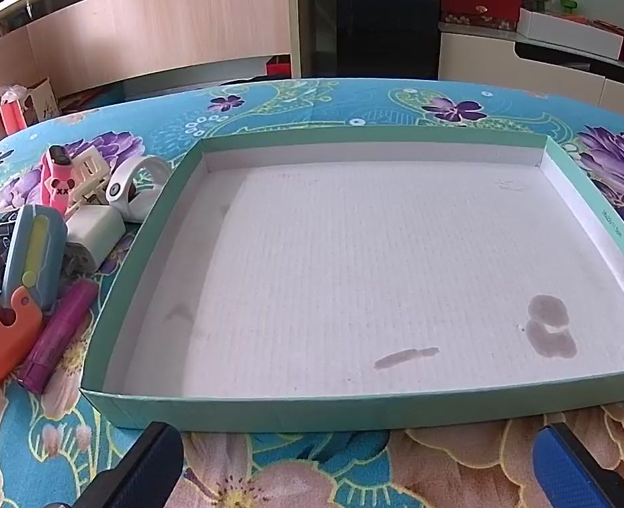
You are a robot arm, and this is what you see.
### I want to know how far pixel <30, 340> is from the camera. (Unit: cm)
20.3 cm

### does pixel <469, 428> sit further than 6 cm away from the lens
Yes

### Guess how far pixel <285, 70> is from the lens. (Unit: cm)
147.3 cm

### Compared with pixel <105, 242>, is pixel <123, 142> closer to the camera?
No

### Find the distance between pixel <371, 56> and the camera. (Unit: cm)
124.8 cm

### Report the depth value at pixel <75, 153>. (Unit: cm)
41.9 cm

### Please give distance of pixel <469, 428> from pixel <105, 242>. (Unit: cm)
25.3 cm

